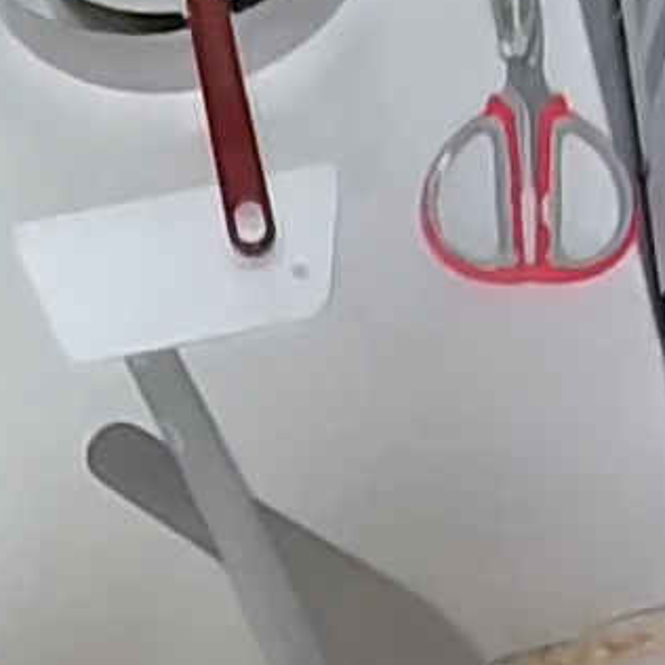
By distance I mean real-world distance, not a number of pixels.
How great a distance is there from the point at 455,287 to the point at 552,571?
13.5 centimetres

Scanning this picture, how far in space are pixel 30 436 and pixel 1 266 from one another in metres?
0.08

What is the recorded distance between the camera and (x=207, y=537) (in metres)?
0.61

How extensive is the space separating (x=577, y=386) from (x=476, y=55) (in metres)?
0.17

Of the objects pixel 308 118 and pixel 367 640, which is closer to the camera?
pixel 367 640

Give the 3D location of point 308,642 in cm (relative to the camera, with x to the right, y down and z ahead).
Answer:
(-1.0, 13.0, 58.6)

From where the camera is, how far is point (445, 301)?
0.63m

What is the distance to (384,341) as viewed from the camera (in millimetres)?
628

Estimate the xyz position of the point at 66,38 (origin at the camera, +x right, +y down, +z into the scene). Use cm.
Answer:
(-13.3, -14.7, 70.6)

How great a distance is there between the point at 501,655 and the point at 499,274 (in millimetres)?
170

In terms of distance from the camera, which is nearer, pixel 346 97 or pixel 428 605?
pixel 428 605

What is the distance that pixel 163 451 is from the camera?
0.62m

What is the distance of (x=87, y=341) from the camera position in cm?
64.1

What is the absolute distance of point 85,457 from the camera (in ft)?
2.06

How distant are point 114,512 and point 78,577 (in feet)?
0.10

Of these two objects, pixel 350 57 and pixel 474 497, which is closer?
pixel 474 497

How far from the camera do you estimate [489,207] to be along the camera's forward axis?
647 millimetres

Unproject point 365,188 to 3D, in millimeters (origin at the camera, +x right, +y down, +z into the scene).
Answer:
(15, -68, 658)

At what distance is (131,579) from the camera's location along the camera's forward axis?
0.61 m

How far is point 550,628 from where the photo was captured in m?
0.58

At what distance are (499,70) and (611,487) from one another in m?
0.21
